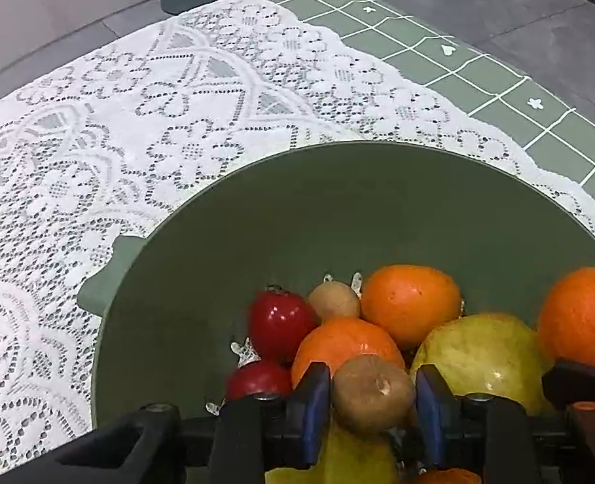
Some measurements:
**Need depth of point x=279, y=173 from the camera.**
The depth is 20.2 centimetres.

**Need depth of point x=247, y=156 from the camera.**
The depth is 32.2 centimetres.

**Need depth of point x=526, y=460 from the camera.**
The depth is 7.0 centimetres.

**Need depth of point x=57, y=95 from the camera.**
The depth is 38.2 centimetres.

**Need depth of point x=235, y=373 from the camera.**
The depth is 20.6 centimetres.

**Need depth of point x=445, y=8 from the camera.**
The depth is 138.2 centimetres.

